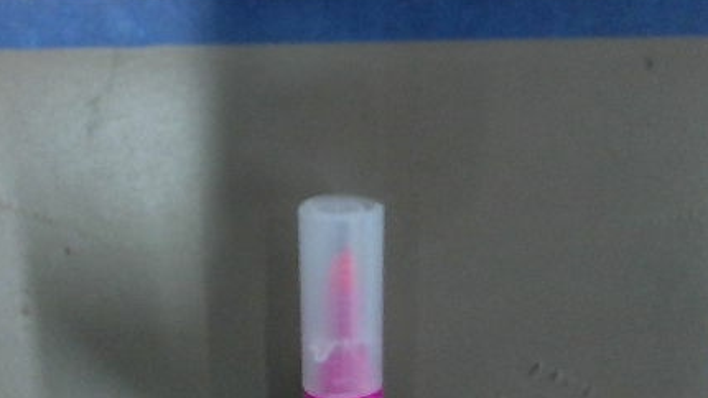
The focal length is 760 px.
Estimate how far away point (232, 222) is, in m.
0.151
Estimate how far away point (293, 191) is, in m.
0.150
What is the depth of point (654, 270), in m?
0.158
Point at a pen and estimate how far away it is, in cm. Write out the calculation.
Pixel: (341, 229)
Endpoints: (305, 389), (381, 389)
Span in the image = 381 - 305 = 76 px
Physical span ~ 1.4 cm
Distance from the camera = focal length * physical span / span in the image = 760 * 1.4 / 76 = 14.0 cm
